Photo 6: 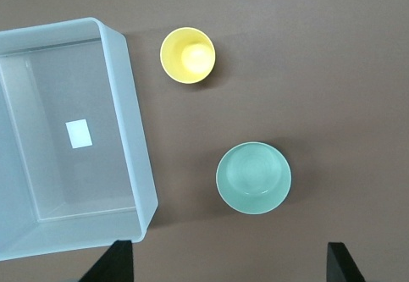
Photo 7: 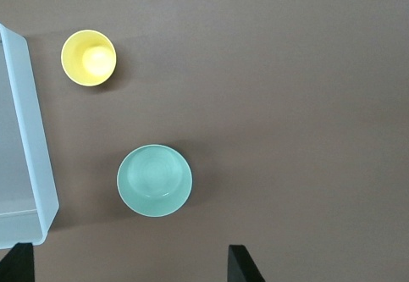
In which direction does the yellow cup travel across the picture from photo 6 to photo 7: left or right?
Left.
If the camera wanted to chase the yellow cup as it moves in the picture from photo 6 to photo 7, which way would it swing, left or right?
Left.
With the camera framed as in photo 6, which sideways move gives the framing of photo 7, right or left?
Right.
